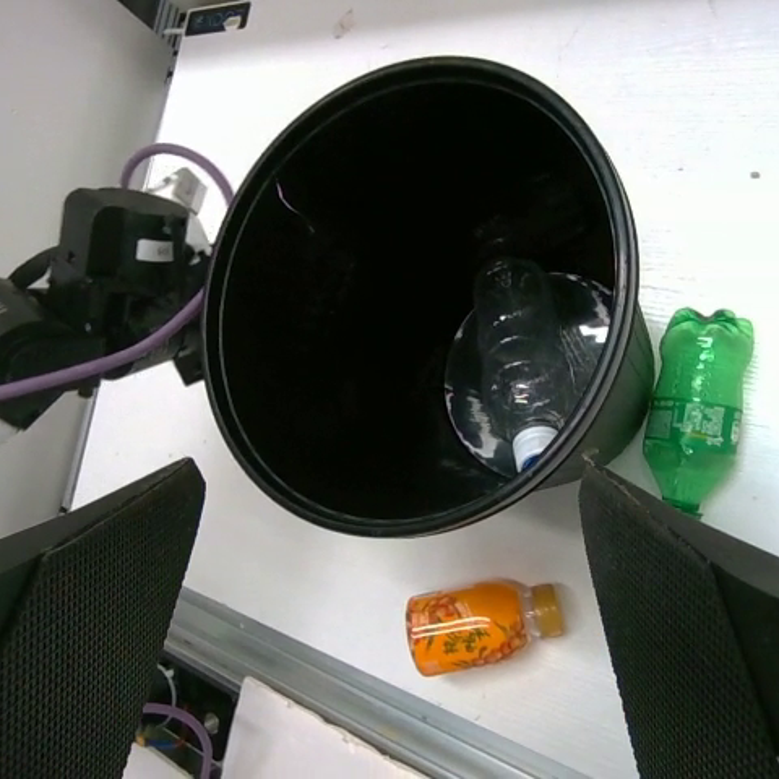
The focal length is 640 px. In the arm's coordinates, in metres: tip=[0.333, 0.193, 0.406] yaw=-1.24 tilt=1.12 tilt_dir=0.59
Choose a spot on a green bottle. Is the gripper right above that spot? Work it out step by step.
Green bottle: at (692, 437)
Where the gripper would land: (650, 498)
Gap right in the image ≈ 0.038 m
Gap up in the image ≈ 0.039 m
Image right, in the arm's axes = (cos(yaw), sin(yaw)) = (cos(-1.24), sin(-1.24)) = (0.325, -0.946)
Image up, in the arm's axes = (-sin(yaw), cos(yaw)) = (0.946, 0.325)
Move = gap right × image right + gap up × image up = 0.038 × (0.325, -0.946) + 0.039 × (0.946, 0.325) = (0.049, -0.023) m
Target = tip + move = (0.333, 0.193) + (0.049, -0.023) = (0.382, 0.170) m
Length of the move = √(0.049² + (-0.023)²) = 0.054 m
Lined up (within 0.02 m)? 0.054 ≥ 0.02, so no
